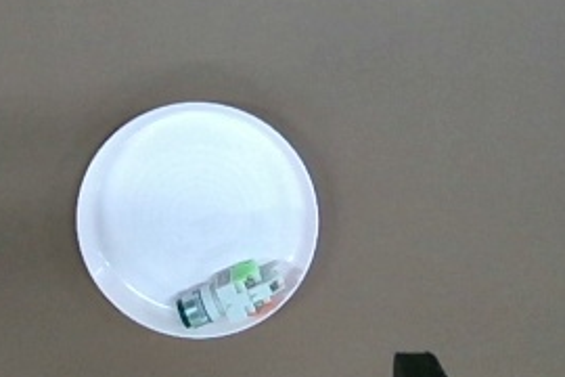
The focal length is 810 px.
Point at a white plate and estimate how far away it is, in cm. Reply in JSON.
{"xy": [193, 189], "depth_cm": 63.0}
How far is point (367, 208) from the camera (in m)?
0.629
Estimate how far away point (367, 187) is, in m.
0.627
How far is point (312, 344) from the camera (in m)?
0.641
